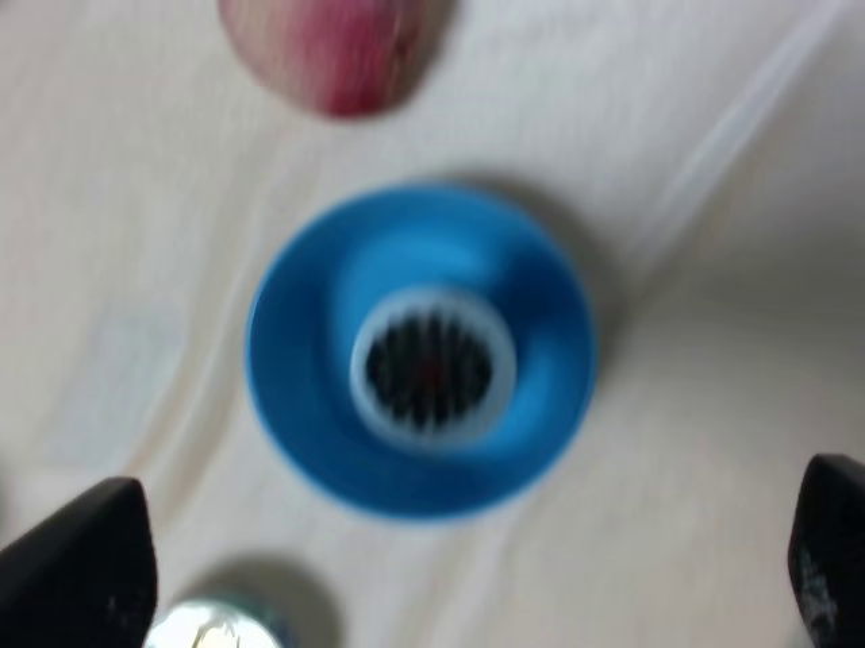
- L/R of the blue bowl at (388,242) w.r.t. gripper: left
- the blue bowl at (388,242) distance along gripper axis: 18.7 centimeters
